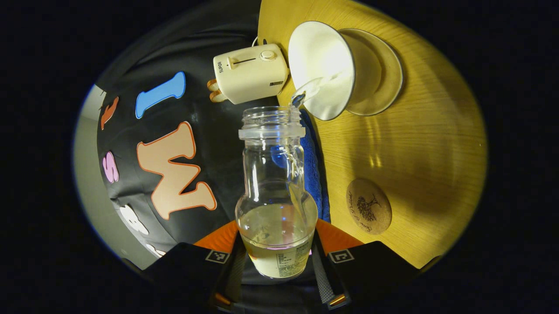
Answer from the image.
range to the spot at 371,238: 13.5 centimeters
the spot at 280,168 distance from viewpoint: 7.9 centimeters
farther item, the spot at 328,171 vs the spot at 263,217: the spot at 328,171
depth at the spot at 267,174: 8.0 centimeters
